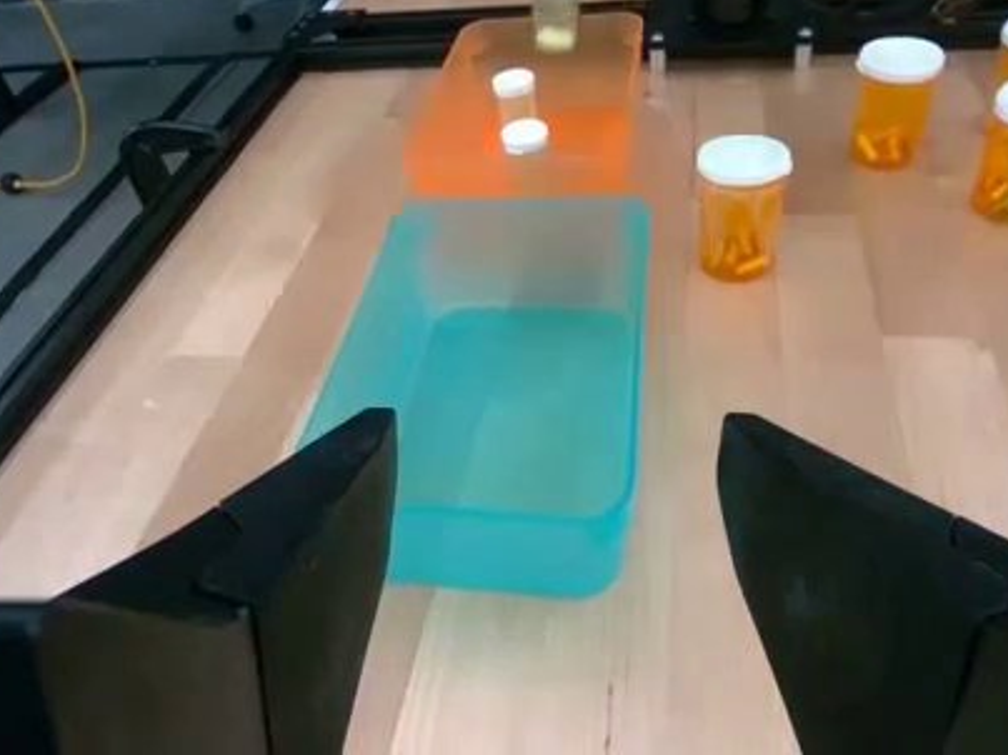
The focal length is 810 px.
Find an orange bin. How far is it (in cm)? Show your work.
Position in the image: (458, 163)
Edges: (423, 106), (634, 106)
Size in the image = 634 - 423 = 211 px
Actual size ≈ 12.7 cm
Depth = focal length × actual size / size in the image = 810 × 12.7 / 211 = 48.8 cm
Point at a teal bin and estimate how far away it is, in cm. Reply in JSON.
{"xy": [491, 346], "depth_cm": 42.6}
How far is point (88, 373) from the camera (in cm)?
45.5
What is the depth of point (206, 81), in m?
2.653
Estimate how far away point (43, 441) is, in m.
0.419
